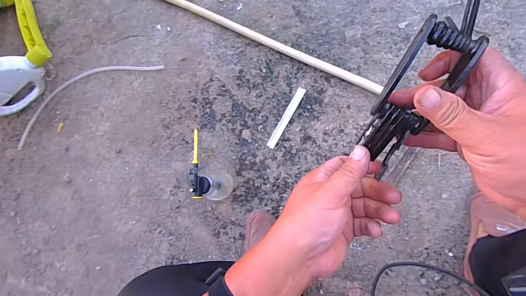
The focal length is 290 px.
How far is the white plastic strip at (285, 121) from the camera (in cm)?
75.7
